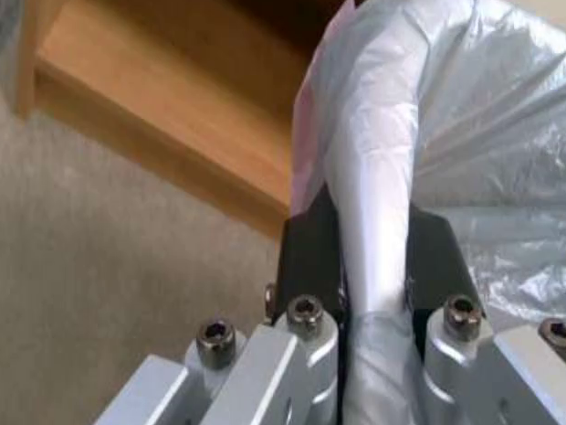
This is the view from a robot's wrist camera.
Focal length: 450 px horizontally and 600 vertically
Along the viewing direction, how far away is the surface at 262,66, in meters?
0.529
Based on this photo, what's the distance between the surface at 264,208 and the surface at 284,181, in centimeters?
3.4
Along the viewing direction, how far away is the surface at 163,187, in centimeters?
47.9
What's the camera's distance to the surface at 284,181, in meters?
0.476
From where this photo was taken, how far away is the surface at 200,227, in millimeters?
483
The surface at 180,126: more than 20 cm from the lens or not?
yes
